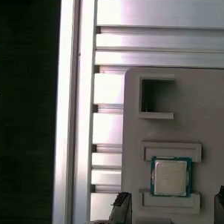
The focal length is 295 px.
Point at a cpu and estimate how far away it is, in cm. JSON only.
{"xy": [171, 177], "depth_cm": 27.3}
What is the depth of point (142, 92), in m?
0.261
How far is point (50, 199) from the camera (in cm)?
113.9
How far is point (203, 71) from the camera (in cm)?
29.1
